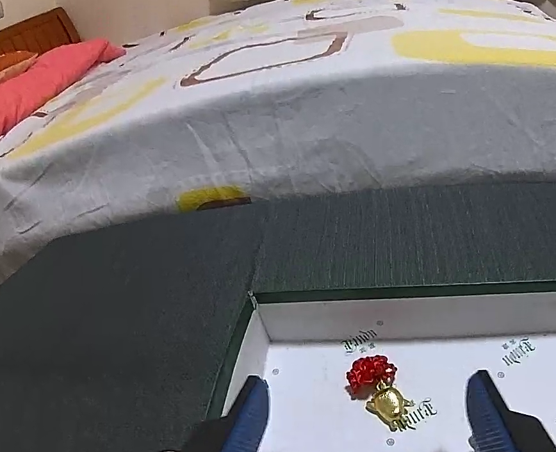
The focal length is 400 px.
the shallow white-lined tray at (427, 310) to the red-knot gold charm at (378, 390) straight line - 4.2 centimeters
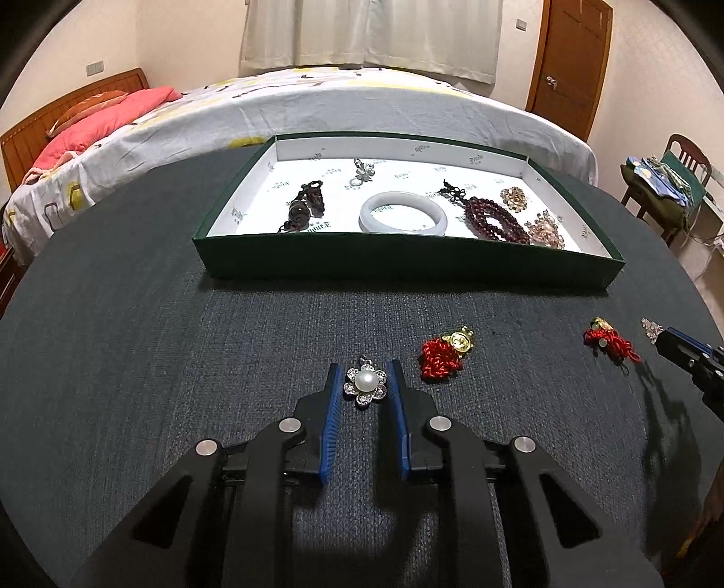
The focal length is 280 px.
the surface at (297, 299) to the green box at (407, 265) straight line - 6.8 centimeters
